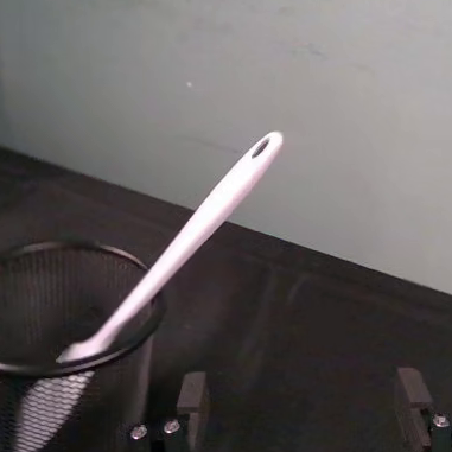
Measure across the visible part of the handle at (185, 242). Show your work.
Physical span ≈ 13.3 cm
Opposite edges: (95, 349), (280, 133)
Span in the image = √((280 - 95)² + (349 - 133)²) = 284 px
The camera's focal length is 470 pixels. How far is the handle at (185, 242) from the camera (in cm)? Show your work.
Distance from the camera = focal length · physical span / span in the image = 470 · 13.3 / 284 = 22.0 cm
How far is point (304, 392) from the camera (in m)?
0.319
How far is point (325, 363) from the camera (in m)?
0.342
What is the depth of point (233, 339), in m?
0.346
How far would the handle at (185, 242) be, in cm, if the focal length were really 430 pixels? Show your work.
Distance from the camera = focal length · physical span / span in the image = 430 · 13.3 / 284 = 20.1 cm
